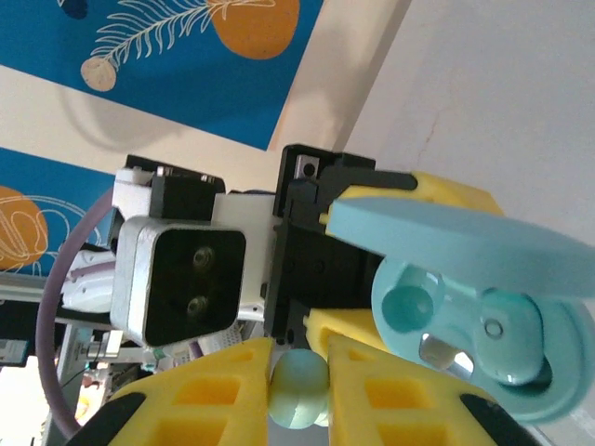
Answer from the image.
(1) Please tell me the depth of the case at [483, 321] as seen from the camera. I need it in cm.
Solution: ~8.3 centimeters.
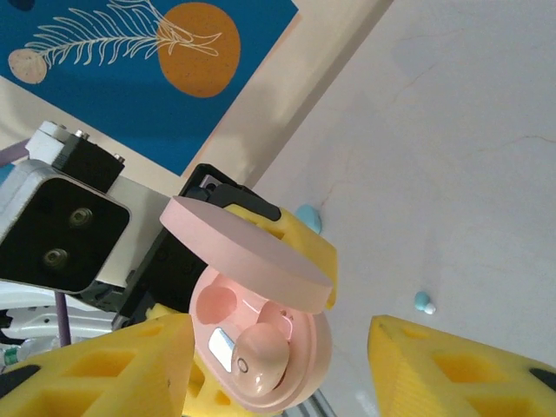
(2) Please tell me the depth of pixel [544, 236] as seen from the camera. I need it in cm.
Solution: ~34.9 centimeters.
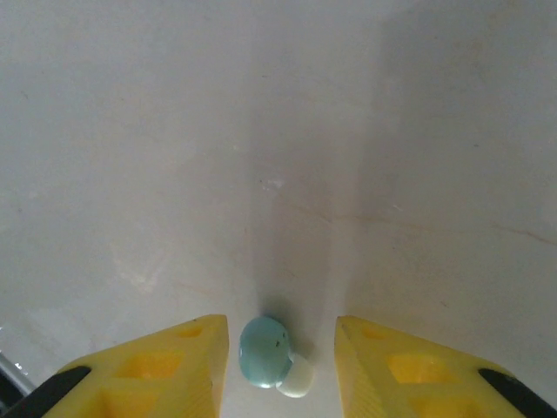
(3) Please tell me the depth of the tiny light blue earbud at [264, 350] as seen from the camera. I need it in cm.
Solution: ~9.7 centimeters.
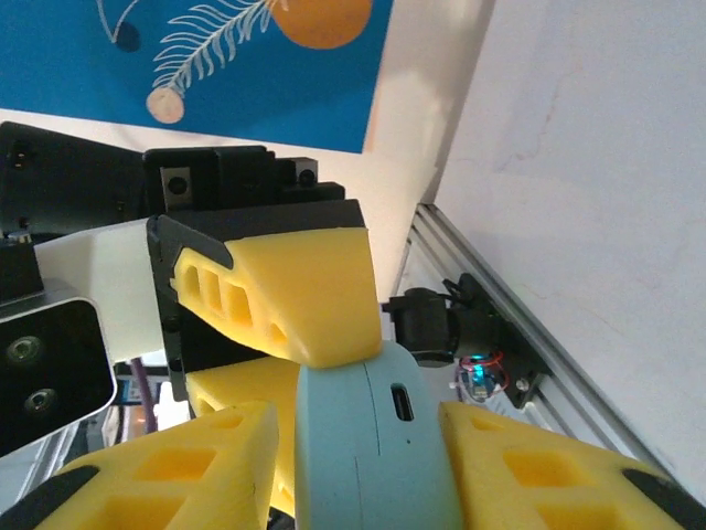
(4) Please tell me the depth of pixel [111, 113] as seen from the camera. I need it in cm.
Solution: ~61.5 centimeters.
